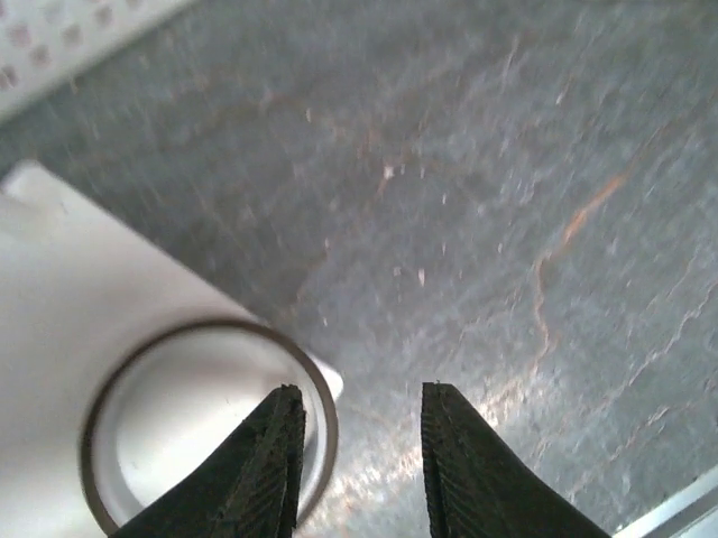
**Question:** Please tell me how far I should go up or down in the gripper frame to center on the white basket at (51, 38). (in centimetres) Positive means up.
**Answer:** +8.3

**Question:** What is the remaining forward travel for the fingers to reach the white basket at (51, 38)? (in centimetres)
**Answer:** 14.1

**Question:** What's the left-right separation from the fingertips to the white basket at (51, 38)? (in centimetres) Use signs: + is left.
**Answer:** +14.0

